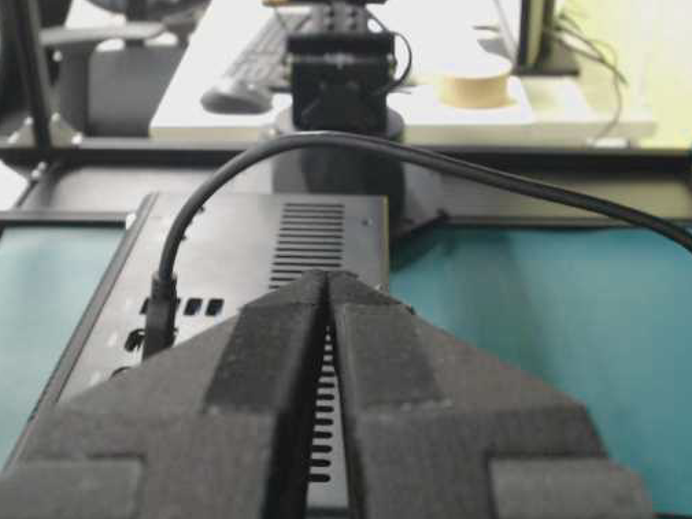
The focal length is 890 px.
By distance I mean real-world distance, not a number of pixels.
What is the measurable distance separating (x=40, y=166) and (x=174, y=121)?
9.86 inches

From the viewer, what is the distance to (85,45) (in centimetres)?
150.7

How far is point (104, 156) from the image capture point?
0.768 m

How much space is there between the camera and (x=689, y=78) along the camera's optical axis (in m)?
1.426

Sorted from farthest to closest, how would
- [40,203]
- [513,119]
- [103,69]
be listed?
[103,69], [513,119], [40,203]

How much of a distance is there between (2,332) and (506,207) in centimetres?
36.8

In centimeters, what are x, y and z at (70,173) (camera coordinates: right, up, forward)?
(-23.1, 7.2, 74.6)

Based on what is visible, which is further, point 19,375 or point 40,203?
point 40,203

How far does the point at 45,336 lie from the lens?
0.531 metres

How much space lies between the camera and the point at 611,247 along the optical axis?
633 millimetres

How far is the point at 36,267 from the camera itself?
0.597m

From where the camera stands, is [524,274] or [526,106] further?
[526,106]

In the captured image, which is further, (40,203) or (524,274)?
(40,203)

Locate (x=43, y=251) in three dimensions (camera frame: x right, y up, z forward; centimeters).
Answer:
(-20.9, 0.6, 61.4)

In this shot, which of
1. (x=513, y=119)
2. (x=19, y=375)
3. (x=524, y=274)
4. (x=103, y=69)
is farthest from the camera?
(x=103, y=69)

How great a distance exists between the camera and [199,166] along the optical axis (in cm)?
77.4

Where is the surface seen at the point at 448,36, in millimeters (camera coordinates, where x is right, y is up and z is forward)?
(144, 313, 1255)

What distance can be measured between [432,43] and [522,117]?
0.263 meters

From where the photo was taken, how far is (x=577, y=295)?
0.571 metres

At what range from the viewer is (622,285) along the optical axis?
0.587 metres

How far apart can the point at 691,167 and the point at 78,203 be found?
50.6 cm

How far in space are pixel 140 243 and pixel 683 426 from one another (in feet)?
0.955

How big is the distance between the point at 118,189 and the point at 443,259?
0.286m
